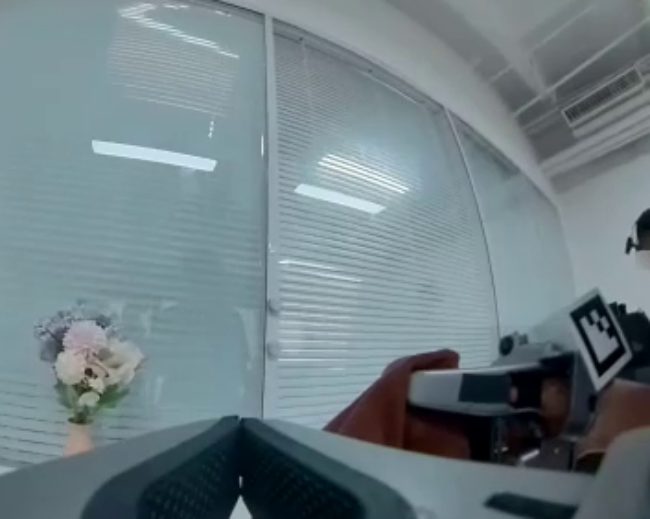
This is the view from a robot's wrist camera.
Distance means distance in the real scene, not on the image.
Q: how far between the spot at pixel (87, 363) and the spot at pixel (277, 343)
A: It comes to 39.4 centimeters.
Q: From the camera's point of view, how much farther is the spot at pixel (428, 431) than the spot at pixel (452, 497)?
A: That's about 12.4 centimeters.
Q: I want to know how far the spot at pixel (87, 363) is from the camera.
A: Roughly 26.3 centimeters.
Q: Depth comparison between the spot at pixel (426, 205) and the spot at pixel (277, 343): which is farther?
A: Farther: the spot at pixel (426, 205)
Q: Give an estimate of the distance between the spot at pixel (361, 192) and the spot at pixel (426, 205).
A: About 34.3 centimeters, straight-line.
